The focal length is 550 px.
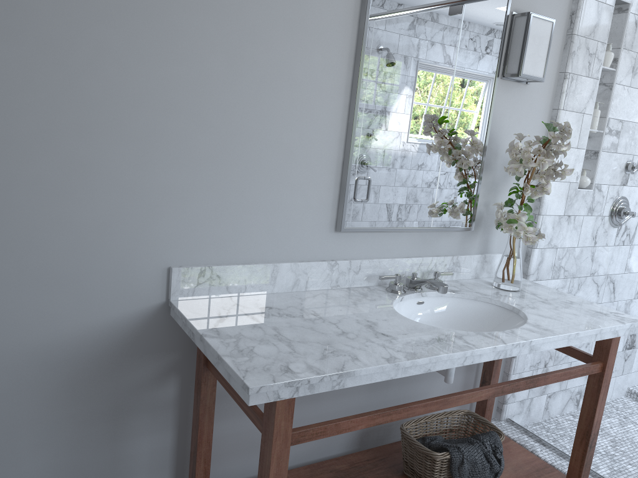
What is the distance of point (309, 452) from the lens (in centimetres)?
224

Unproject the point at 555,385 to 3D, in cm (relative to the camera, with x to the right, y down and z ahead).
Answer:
(207, 129, 484)

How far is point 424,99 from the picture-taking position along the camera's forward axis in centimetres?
210

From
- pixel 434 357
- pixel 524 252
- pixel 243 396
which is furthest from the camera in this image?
pixel 524 252

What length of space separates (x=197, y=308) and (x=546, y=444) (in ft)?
6.12

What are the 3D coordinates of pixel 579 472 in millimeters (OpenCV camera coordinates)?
(1038, 933, 2204)

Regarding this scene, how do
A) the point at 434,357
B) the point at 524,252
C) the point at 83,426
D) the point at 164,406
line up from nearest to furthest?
the point at 434,357 → the point at 83,426 → the point at 164,406 → the point at 524,252

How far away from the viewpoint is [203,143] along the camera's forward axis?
172 cm

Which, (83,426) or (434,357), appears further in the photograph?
(83,426)

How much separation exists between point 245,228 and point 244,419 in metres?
0.72

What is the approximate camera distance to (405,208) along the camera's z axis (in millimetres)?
2171

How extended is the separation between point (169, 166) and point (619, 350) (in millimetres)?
4510

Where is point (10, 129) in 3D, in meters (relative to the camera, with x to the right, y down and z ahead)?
(-0.81, -0.29, 1.45)

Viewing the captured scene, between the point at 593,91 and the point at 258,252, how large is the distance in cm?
482

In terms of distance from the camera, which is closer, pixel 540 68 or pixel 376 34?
pixel 376 34

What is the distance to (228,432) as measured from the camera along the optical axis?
6.60ft

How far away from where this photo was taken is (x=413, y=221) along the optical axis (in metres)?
2.21

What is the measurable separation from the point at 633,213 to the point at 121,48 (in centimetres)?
469

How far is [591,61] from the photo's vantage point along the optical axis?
5561 mm

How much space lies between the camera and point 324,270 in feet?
6.72

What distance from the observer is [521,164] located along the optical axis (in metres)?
2.15

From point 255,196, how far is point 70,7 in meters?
0.76

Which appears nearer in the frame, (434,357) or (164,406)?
(434,357)
